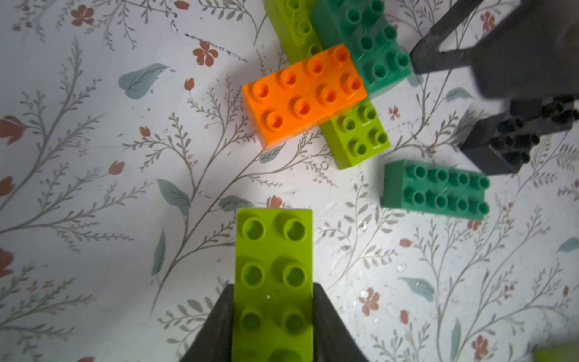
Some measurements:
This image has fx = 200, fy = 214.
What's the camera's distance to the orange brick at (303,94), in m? 0.11 m
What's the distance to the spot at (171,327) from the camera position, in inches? 5 in
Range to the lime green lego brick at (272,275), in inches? 3 in
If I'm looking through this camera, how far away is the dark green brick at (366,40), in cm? 12 cm
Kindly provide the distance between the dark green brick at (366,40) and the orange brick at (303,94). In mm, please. 50 mm
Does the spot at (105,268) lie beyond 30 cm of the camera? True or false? False
